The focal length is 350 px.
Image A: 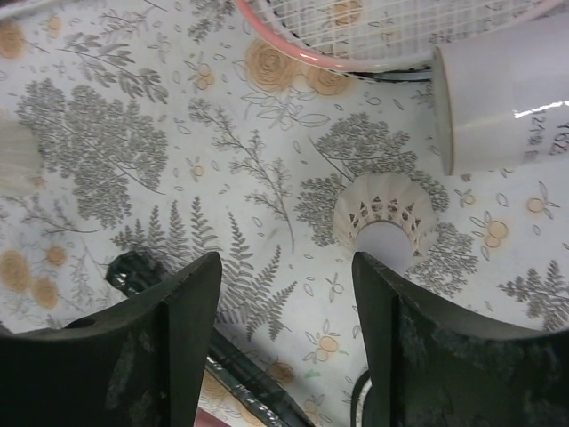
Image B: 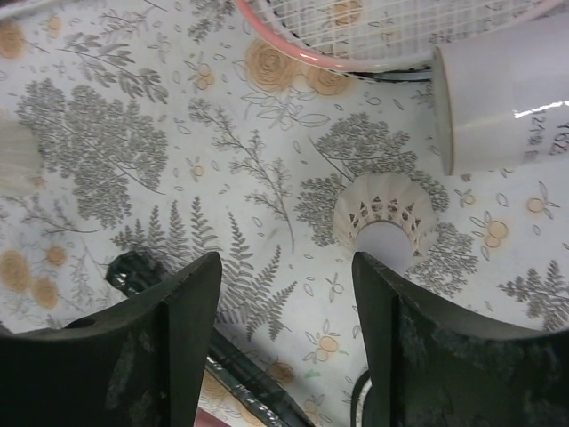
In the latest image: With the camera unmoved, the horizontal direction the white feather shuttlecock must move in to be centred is right.
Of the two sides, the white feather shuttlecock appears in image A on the left.
